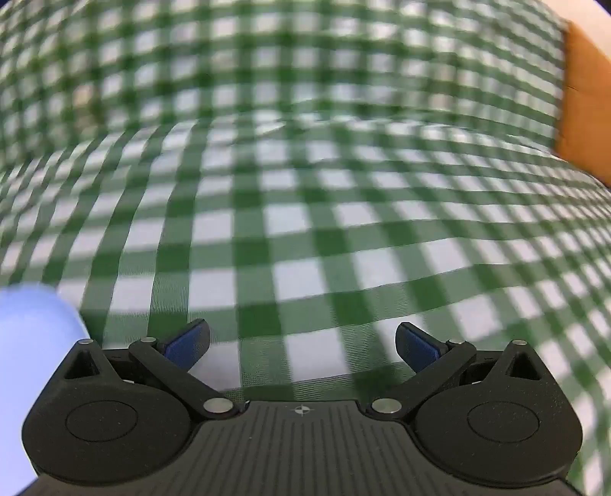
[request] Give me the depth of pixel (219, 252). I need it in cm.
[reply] 25.4
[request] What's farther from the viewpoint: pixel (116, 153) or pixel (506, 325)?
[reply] pixel (116, 153)
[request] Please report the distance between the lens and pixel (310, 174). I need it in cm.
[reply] 35.5
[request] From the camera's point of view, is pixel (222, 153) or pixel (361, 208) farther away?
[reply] pixel (222, 153)
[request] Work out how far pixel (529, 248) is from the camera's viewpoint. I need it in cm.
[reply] 29.2
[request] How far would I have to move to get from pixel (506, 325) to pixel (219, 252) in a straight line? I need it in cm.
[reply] 27.5
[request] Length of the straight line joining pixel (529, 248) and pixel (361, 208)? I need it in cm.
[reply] 23.9
